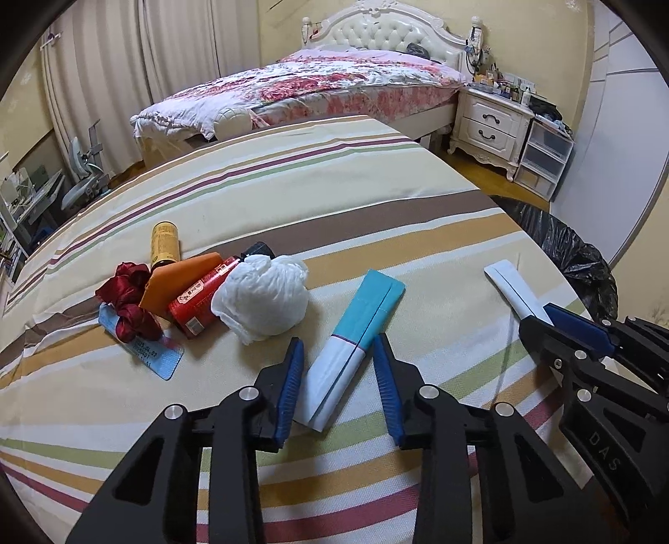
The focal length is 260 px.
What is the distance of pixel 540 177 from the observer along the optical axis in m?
1.266

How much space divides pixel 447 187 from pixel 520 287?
0.397 feet

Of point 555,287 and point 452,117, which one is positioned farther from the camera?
point 452,117

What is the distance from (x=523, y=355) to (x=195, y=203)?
0.294 metres

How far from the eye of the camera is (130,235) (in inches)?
7.80

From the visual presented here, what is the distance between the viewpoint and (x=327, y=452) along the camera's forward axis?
0.314ft

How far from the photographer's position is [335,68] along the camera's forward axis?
0.887 metres

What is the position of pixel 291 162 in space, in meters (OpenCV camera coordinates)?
(-0.050, -0.127, 0.251)

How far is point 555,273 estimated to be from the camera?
149mm

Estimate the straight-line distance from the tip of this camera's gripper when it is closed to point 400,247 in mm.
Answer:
80

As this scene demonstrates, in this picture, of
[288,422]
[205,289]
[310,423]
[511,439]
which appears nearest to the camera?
[511,439]

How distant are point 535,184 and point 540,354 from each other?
1925 millimetres

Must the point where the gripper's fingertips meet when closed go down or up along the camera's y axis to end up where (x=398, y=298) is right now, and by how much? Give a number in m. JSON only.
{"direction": "up", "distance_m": 0.025}

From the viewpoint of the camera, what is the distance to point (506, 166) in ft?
4.554

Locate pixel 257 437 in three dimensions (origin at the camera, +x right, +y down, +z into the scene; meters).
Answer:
(-0.023, 0.044, 0.061)

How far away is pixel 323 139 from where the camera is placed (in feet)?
0.935

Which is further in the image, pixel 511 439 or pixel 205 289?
pixel 205 289

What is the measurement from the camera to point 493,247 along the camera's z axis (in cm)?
16.6

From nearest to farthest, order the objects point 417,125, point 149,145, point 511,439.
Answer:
point 511,439, point 417,125, point 149,145

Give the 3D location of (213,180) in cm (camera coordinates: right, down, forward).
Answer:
(-13.7, -11.1, 24.4)

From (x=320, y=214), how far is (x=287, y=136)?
191mm

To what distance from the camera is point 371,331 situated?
0.124 meters

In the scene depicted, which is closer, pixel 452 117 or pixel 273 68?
pixel 273 68

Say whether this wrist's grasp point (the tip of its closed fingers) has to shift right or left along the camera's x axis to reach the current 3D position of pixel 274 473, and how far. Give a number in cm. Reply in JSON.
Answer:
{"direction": "left", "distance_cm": 2.9}

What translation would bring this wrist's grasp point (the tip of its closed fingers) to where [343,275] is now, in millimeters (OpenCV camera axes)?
(3, -38, 25)

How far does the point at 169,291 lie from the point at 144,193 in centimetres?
24.0

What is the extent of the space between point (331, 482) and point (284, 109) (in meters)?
0.745
